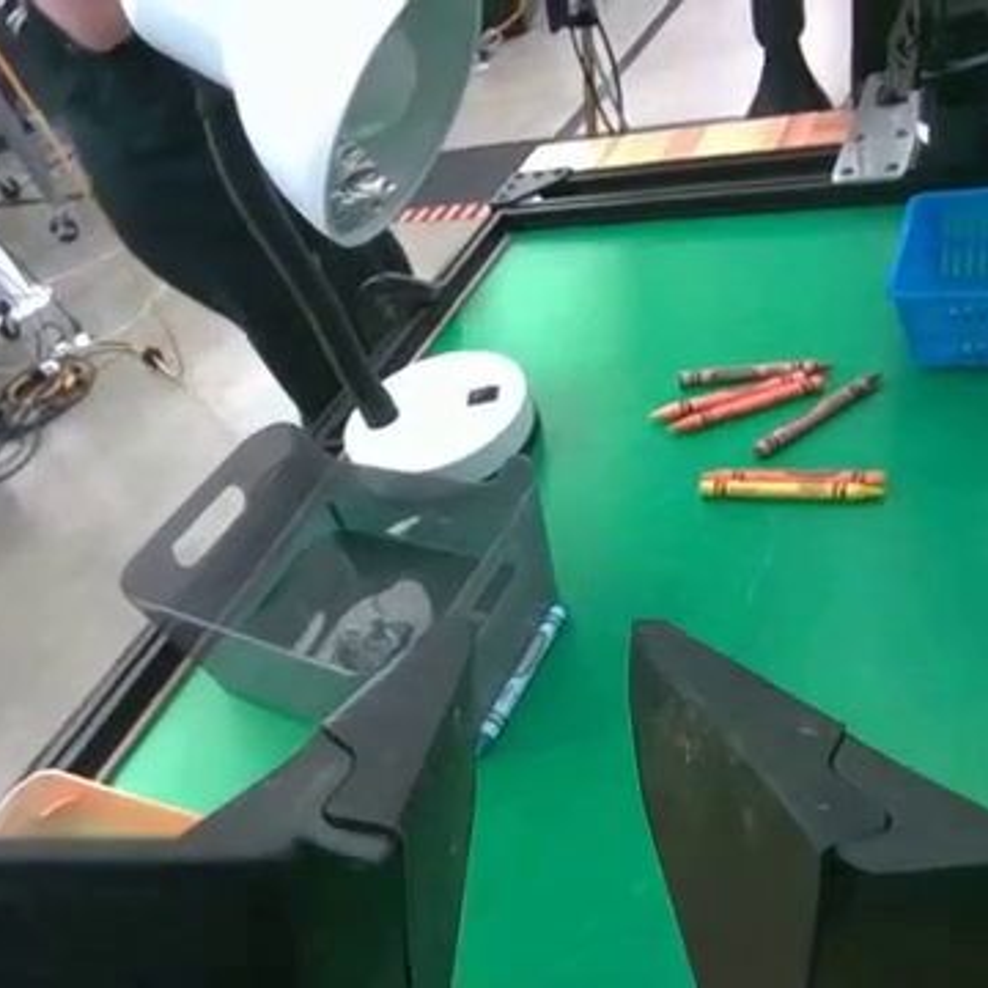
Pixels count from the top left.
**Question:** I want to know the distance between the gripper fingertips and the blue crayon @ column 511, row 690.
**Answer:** Approximately 323 millimetres.

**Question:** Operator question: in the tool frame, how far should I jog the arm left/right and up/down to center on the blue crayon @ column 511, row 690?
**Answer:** 7 millimetres right, 174 millimetres down.

